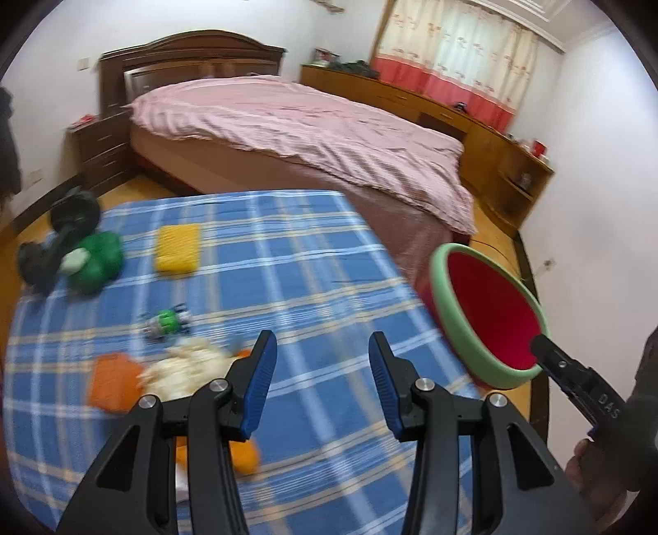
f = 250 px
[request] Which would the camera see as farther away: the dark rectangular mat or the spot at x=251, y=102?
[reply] not visible
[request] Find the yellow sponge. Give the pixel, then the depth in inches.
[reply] x=177, y=247, 10.3 in
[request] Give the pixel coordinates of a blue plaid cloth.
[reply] x=312, y=264
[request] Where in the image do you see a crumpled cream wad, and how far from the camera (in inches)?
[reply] x=189, y=368, 5.3 in
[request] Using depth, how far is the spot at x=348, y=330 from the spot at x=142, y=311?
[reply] 8.6 in
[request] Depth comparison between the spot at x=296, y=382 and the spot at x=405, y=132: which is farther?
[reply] the spot at x=405, y=132
